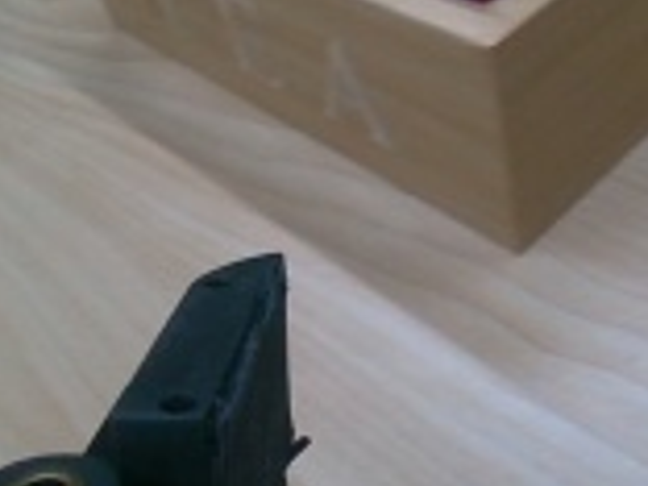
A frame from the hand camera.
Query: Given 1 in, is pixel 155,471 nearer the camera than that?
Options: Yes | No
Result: No
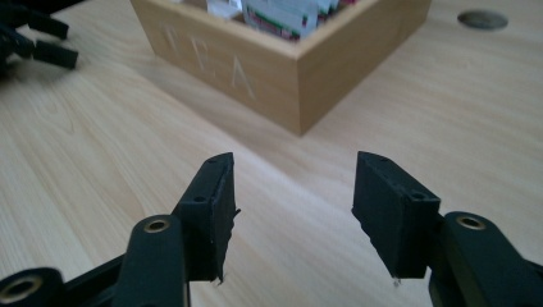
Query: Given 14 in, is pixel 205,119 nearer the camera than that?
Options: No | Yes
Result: Yes
